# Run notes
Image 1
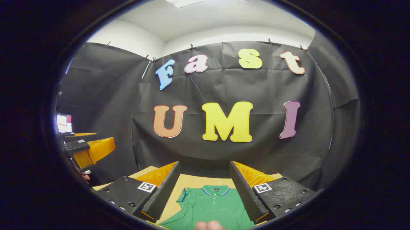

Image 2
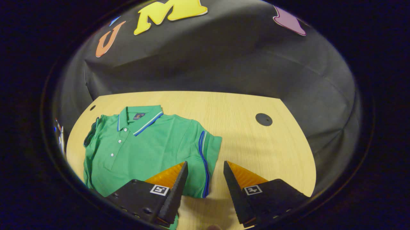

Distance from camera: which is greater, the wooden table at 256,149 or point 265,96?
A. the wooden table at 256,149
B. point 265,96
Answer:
B
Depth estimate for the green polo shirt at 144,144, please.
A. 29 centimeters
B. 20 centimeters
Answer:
B
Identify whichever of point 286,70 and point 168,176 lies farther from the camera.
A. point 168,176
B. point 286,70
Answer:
B
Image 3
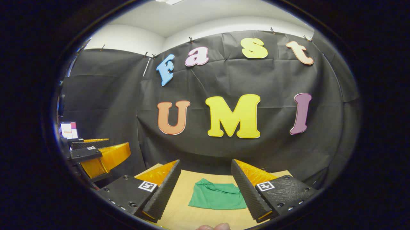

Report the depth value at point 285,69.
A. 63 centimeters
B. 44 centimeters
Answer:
B
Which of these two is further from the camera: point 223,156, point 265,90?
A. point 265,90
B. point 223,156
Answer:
B
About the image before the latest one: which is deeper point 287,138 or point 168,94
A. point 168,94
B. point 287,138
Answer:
A
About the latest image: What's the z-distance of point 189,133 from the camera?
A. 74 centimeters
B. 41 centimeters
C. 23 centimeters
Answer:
A
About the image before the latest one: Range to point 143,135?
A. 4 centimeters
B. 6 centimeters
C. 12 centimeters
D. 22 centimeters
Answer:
D
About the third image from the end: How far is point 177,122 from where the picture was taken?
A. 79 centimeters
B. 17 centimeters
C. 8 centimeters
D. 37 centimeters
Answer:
A
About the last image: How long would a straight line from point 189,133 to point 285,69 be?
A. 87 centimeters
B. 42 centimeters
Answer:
A
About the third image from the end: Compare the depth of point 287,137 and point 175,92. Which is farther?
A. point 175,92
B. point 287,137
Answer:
A
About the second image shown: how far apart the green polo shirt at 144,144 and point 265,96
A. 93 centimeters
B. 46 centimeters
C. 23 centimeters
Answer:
B
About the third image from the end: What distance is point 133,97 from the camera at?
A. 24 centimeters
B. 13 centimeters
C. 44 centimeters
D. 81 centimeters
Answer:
D
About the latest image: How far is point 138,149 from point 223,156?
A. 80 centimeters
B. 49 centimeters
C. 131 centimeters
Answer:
A
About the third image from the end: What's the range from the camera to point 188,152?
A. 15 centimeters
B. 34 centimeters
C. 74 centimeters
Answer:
C
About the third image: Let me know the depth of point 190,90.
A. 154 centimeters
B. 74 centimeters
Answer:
B
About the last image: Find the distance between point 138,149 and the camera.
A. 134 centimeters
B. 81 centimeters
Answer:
B
